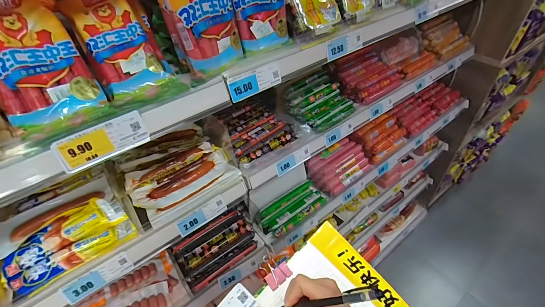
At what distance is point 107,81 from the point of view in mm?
362

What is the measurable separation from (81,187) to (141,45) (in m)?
0.359

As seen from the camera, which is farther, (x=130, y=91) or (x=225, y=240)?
(x=225, y=240)

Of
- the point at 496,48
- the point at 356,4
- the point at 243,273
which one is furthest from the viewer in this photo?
the point at 496,48

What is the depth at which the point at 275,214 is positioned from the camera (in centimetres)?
70.6

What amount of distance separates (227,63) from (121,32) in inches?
5.89

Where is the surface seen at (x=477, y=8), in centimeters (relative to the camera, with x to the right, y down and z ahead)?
(70.2, -49.7, 93.3)

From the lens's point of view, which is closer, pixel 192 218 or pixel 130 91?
pixel 130 91

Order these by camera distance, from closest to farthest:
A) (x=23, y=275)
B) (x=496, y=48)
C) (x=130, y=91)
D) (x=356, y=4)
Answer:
(x=130, y=91)
(x=23, y=275)
(x=356, y=4)
(x=496, y=48)

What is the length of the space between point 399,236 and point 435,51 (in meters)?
1.052

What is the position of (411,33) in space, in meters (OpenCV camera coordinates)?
(0.471, -0.406, 0.924)

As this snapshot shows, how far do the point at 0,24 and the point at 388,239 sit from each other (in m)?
1.635

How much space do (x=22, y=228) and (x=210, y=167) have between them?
0.327m

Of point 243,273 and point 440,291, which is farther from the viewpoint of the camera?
point 440,291

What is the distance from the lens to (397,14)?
0.618 metres

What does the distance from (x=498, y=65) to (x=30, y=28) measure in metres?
1.314

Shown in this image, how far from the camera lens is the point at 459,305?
1.501 metres

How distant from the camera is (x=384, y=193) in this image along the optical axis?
1.107m

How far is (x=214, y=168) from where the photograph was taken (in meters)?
0.555

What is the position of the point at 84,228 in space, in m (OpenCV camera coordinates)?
(-0.324, 0.129, 0.470)

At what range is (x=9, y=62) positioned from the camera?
0.305m

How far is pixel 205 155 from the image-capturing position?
23.01 inches

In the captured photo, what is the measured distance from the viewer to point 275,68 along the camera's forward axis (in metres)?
0.459
